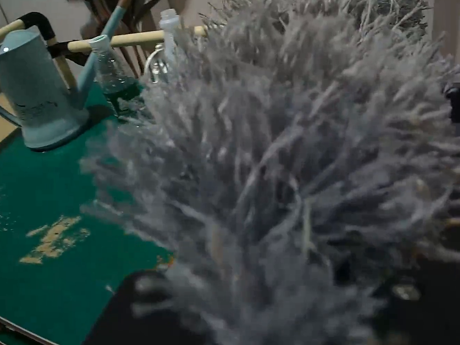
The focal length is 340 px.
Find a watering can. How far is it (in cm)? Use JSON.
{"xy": [52, 114], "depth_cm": 62.3}
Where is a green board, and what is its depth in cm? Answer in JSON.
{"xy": [9, 238], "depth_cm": 44.8}
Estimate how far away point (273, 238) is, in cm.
6.9
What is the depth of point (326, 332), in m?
0.058
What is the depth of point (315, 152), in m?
0.076
